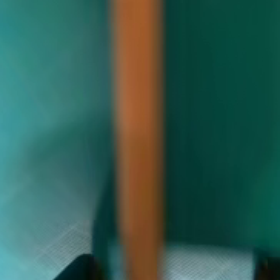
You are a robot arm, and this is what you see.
Give the depth of point <63, 231> relative to the camera. Tell me briefly.
0.102 metres.
Could you check if the stick @ <136, 57> is closer to the camera than 0.037 metres? Reply YES or NO.
NO
How far does the camera sit from point <68, 100>? Tell me briefly.
About 0.093 metres from the camera.
How far does point <35, 199> lie from the point of view of this shot? Answer in a sentence.
I'd estimate 0.101 metres.
Point <242, 110> is less than 0.22 metres from camera, true? Reply YES or NO.
YES
If you measured straight from point <57, 47> to point <140, 40> with a ruler, what would you get? Answer in a sentence.
They're about 0.015 metres apart.
